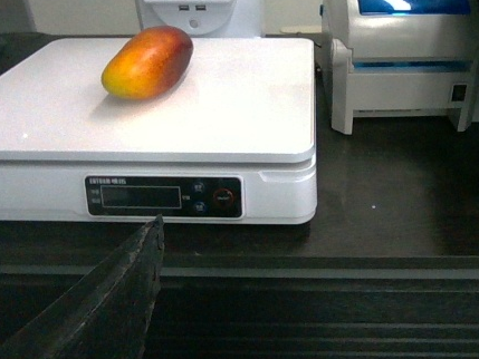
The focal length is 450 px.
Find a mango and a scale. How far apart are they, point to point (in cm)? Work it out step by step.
Mango: pixel (152, 60), depth ≈ 42.3 cm
Scale: pixel (13, 171), depth ≈ 37.3 cm
Gap across the image ≈ 14.0 cm
Depth gap = 42.3 − 37.3 = 5.0 cm
Total distance = √(gap across the image² + depth gap²) = √(14.0² + 5.0²) = 14.9 cm
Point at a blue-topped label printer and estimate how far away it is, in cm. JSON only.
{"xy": [402, 31], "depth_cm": 49.1}
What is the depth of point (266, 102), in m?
0.445
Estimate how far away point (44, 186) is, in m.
0.377
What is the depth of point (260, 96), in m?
0.455
